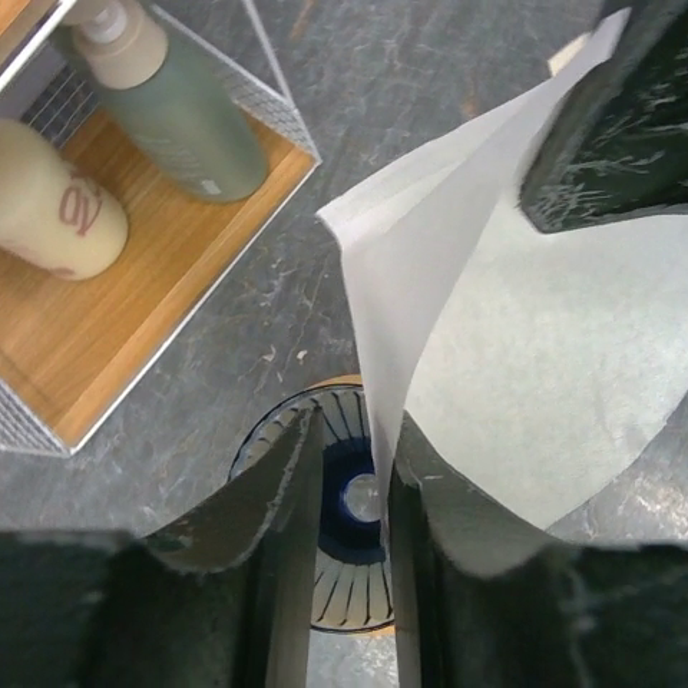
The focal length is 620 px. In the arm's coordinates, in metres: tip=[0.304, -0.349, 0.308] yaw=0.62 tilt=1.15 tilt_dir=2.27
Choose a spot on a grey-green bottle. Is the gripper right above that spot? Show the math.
Grey-green bottle: pixel (165, 101)
Spot straight below the gripper: (427, 482)
Offset right in the image ≈ -0.139 m
Offset up in the image ≈ 0.215 m
Image right, in the arm's axes = (cos(yaw), sin(yaw)) = (cos(0.62), sin(0.62)) = (0.814, 0.581)
Image up, in the arm's axes = (-sin(yaw), cos(yaw)) = (-0.581, 0.814)
Move = offset right × image right + offset up × image up = -0.139 × (0.814, 0.581) + 0.215 × (-0.581, 0.814) = (-0.238, 0.094) m
New position = tip + move = (0.304, -0.349) + (-0.238, 0.094) = (0.066, -0.255) m
Distance to move = √((-0.238)² + 0.094²) = 0.256 m
Lined up (within 0.02 m)? 0.256 ≥ 0.02, so no
